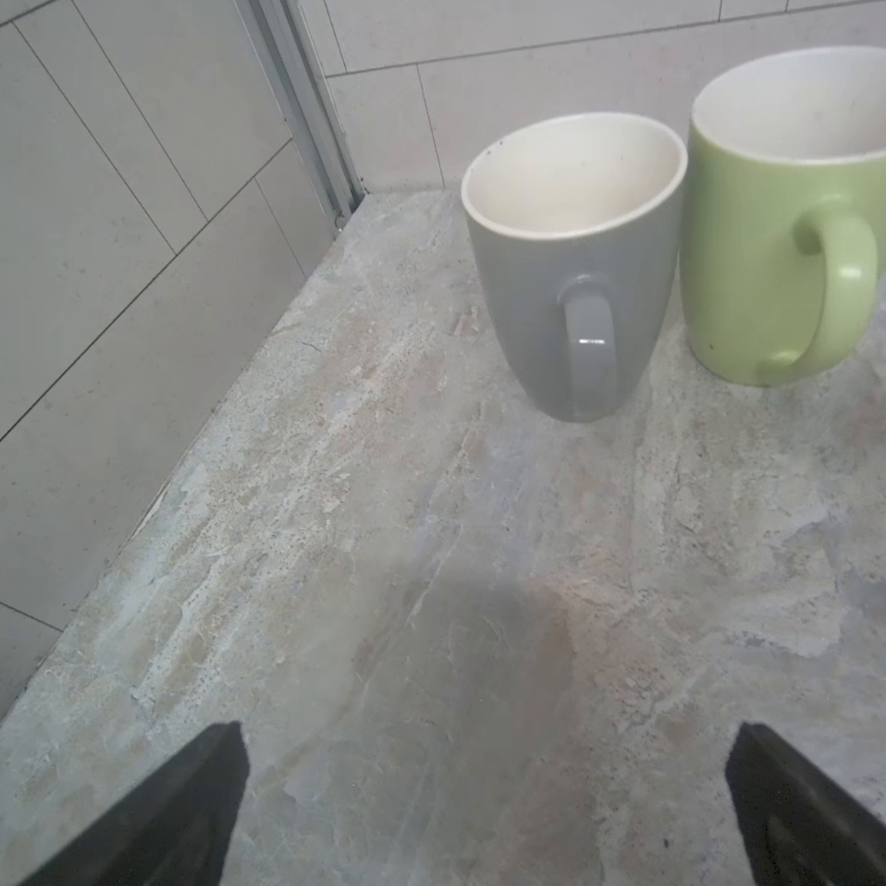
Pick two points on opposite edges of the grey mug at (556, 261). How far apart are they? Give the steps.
True size ≈ 7.4 cm
Endpoints: (472, 249), (673, 278)
Apparent size = √((673 - 472)² + (278 - 249)²) = 203 px
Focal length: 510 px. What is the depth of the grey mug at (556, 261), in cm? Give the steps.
Depth = focal length × true size / apparent size = 510 × 7.4 / 203 = 18.6 cm
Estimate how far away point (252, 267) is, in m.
0.380
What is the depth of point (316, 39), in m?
0.401
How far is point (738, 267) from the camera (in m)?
0.193
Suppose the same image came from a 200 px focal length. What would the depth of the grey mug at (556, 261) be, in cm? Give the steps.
Depth = focal length × true size / apparent size = 200 × 7.4 / 203 = 7.3 cm
